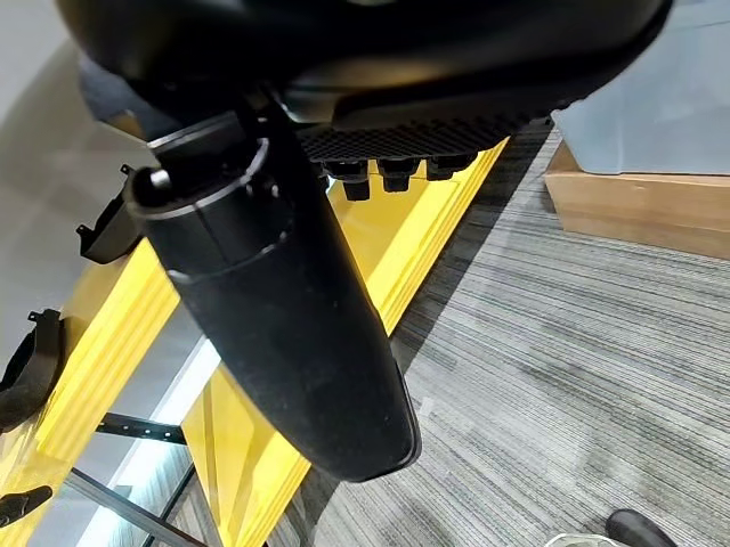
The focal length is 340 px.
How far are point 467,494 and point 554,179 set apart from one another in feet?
1.94

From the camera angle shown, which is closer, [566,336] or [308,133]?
[308,133]

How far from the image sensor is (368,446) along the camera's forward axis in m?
0.08

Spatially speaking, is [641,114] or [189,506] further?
[189,506]

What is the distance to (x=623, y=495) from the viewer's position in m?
0.50

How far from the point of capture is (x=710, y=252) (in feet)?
1.76

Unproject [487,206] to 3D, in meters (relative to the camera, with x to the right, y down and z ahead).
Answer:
(0.334, -0.204, 0.928)

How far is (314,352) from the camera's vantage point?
0.226 feet

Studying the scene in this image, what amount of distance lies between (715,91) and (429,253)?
1.400 ft

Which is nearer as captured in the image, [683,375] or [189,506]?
[683,375]

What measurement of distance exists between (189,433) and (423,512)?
0.64 metres

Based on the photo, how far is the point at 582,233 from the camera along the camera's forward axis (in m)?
0.71

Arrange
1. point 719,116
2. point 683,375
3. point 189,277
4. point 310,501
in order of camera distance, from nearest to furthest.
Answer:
point 189,277 < point 719,116 < point 683,375 < point 310,501

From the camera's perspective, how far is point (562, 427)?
58.4 cm

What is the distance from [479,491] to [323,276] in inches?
27.55

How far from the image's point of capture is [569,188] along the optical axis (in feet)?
2.05

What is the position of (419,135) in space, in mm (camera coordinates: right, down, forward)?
(11, -30, 69)

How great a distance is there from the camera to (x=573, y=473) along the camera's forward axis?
0.55m

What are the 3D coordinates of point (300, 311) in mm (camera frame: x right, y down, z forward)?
(-12, 6, 65)

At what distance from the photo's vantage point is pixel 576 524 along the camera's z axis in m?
0.52

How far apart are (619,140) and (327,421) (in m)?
0.57

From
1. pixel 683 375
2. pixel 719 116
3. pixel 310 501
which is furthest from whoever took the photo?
pixel 310 501

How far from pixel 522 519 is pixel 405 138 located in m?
0.69
